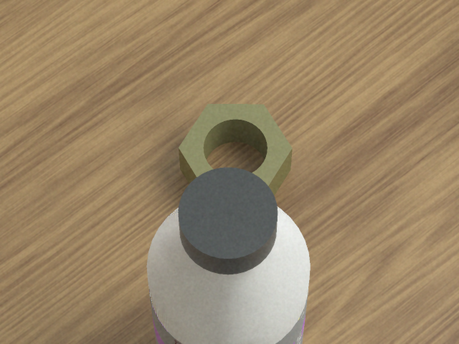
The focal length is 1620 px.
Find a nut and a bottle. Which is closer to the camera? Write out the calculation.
Nut: pixel (240, 129), depth: about 64.7 cm
Bottle: pixel (228, 266), depth: about 48.7 cm
Compare the depths: 48.7 < 64.7
Closer to the camera: bottle
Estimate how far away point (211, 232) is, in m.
0.485
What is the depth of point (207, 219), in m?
0.487
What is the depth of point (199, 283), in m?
0.503
